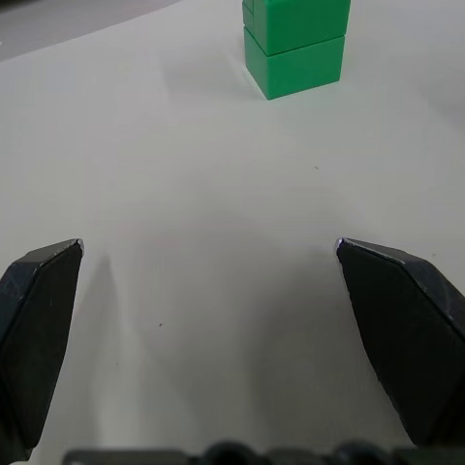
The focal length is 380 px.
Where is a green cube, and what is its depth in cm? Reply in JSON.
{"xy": [310, 67], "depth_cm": 15.3}
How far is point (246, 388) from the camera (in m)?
0.090
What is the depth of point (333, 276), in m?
0.102
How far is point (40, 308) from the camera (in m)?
0.073
